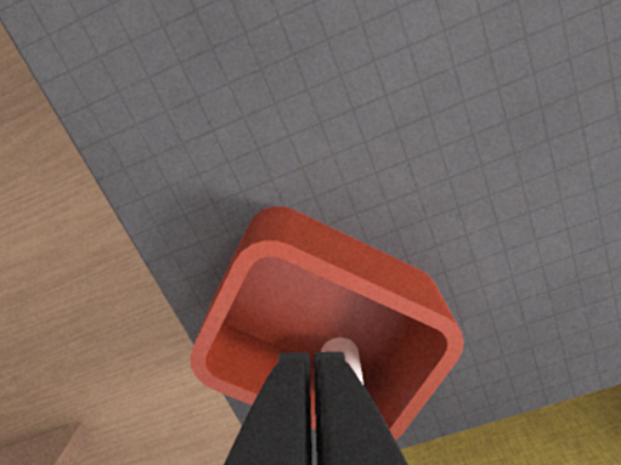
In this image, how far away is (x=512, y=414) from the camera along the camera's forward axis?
9.05 inches

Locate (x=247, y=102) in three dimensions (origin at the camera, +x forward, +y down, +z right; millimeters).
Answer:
(176, -50, -24)

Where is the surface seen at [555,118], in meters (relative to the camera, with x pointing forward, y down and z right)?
(0.178, -0.044, 0.095)

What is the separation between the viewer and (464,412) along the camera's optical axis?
0.23 metres

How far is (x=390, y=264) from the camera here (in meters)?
0.19

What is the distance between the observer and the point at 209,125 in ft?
0.59

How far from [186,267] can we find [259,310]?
0.04 m

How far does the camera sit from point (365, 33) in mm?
168

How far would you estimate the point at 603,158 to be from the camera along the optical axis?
0.603 ft

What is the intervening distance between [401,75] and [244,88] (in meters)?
0.06

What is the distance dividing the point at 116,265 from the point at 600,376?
2.969 ft

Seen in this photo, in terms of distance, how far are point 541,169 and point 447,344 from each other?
81 millimetres

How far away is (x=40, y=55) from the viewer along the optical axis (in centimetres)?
17.1

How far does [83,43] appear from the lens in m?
0.17

